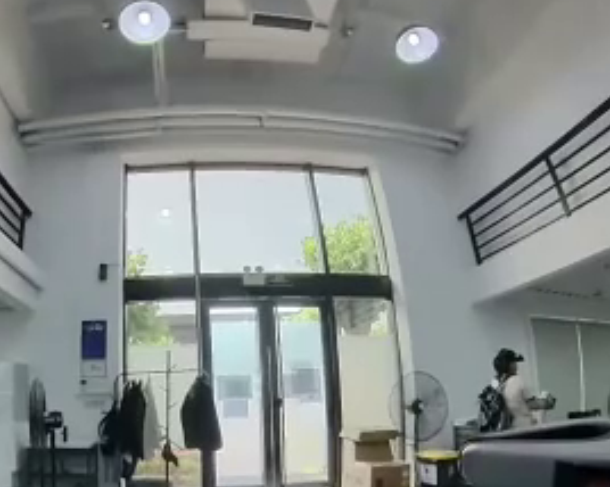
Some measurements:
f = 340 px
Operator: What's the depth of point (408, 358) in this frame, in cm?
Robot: Around 453.6 centimeters
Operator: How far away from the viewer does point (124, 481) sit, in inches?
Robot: Around 107.4 inches
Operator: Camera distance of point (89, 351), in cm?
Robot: Around 324.5 centimeters
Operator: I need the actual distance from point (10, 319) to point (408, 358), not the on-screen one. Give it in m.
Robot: Around 5.103 meters
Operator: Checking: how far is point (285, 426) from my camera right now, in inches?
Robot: Around 152.2 inches
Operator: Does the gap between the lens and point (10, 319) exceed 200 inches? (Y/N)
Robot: N
